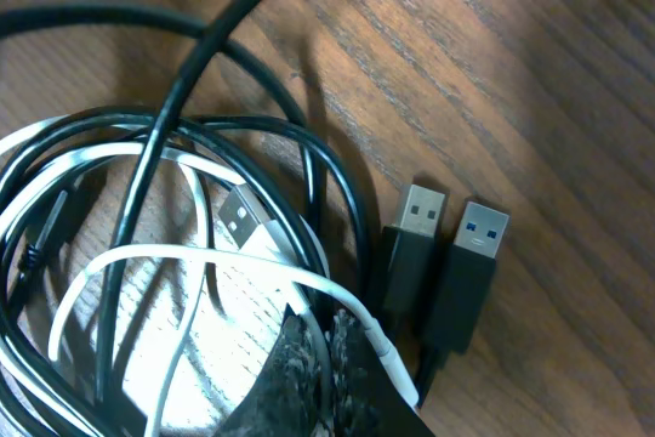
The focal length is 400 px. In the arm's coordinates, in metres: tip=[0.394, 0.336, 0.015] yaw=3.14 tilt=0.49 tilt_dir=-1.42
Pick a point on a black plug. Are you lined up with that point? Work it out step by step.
Black plug: at (448, 316)
Where the gripper would land: (313, 361)
Gap right in the image ≈ 0.034 m
Gap up in the image ≈ 0.009 m
Image right, in the arm's axes = (cos(yaw), sin(yaw)) = (cos(3.14), sin(3.14)) = (-1.000, 0.002)
Image up, in the arm's axes = (-sin(yaw), cos(yaw)) = (-0.002, -1.000)
Move = gap right * image right + gap up * image up = 0.034 * (-1.000, 0.002) + 0.009 * (-0.002, -1.000) = (-0.034, -0.009) m
Goal = tip + move = (0.394, 0.336) + (-0.034, -0.009) = (0.360, 0.327) m
Length of the move = sqrt((-0.034)^2 + (-0.009)^2) = 0.035 m
Lined up (within 0.02 m)? 0.035 >= 0.02, so no
